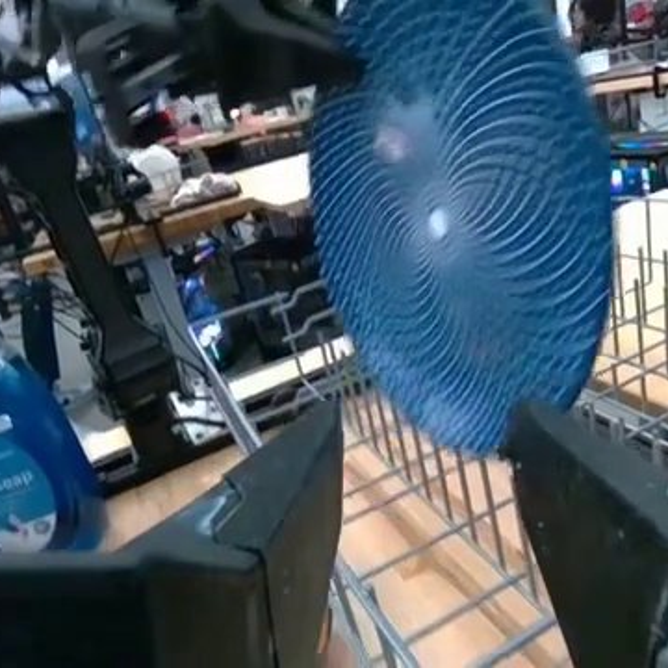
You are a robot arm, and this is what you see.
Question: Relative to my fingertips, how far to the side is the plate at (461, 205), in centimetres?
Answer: From here, 2.9 centimetres to the right.

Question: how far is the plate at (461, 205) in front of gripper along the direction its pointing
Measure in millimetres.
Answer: Something like 176 millimetres.

